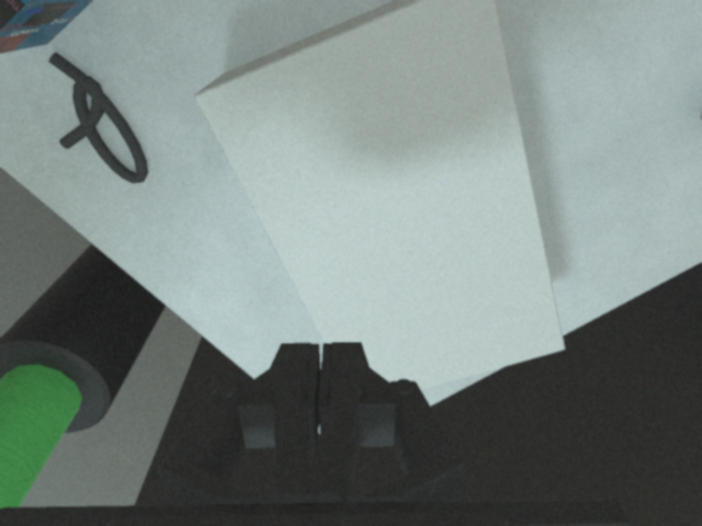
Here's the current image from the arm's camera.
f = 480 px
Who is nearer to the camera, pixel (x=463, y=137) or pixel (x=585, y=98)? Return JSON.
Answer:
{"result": "pixel (x=463, y=137)"}
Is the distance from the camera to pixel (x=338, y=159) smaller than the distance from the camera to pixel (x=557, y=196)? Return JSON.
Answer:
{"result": true}
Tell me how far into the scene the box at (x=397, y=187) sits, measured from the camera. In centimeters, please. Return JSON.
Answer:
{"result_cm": 22.2}
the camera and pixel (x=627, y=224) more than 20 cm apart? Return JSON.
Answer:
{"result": true}
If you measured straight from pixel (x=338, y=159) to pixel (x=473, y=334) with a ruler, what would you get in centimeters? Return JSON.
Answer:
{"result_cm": 12.5}
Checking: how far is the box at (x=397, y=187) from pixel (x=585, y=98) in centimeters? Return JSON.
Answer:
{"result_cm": 12.7}
